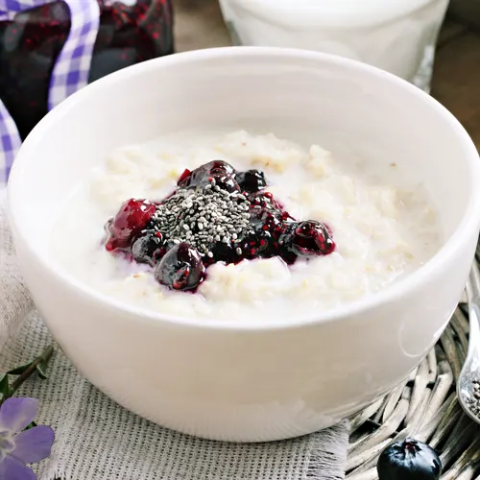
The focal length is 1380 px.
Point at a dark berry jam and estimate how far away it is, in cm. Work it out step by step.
Position in the image: (212, 226)
Edge pixels: (107, 231), (325, 226)
Size in pixels = sqrt((325 - 107)^2 + (231 - 226)^2) = 218 px
Physical size: about 5.5 cm
Depth = focal length * physical size / size in pixels = 1380 * 5.5 / 218 = 34.8 cm
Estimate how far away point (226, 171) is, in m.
0.37
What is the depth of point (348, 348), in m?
0.31
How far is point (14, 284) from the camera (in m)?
0.38
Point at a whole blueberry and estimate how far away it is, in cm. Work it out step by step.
Position in the image: (205, 173)
Edge pixels: (178, 181), (231, 166)
Size in pixels = sqrt((231 - 178)^2 + (181 - 166)^2) = 55 px
Physical size: about 1.5 cm
Depth = focal length * physical size / size in pixels = 1380 * 1.5 / 55 = 37.6 cm
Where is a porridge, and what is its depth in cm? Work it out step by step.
Position in the image: (242, 227)
Edge pixels: (55, 227), (438, 229)
Size in pixels = sqrt((438 - 55)^2 + (229 - 227)^2) = 383 px
Physical size: about 9.8 cm
Depth = focal length * physical size / size in pixels = 1380 * 9.8 / 383 = 35.3 cm
